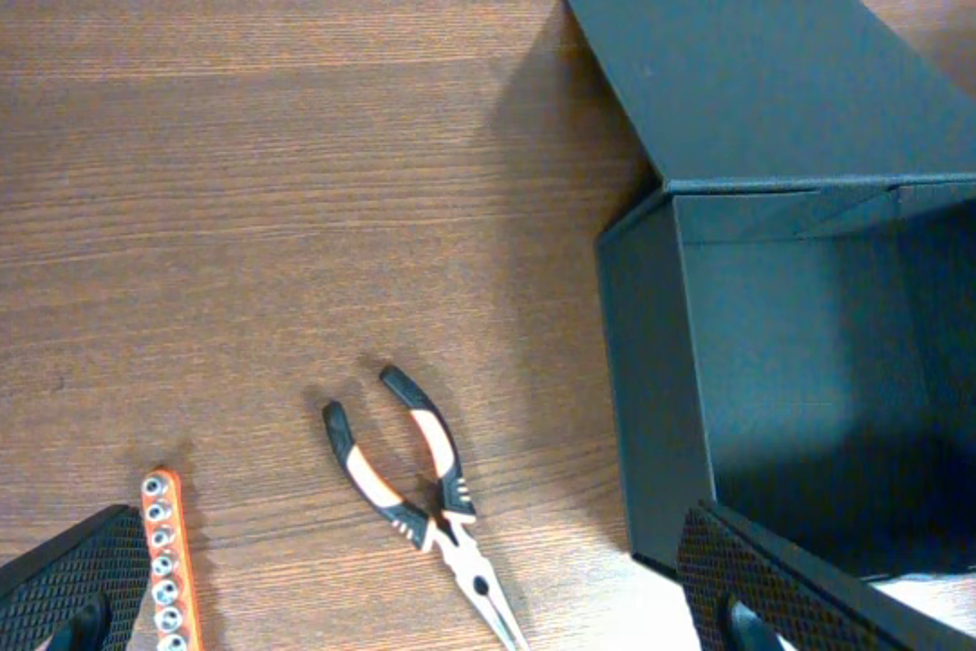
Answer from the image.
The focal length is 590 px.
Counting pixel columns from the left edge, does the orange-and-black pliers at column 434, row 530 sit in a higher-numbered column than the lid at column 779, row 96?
no
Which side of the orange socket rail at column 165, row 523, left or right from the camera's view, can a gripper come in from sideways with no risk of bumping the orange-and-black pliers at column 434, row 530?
left
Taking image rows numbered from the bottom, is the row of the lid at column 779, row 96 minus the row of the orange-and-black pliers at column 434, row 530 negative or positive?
positive
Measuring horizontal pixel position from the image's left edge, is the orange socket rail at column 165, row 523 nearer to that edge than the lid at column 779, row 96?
yes
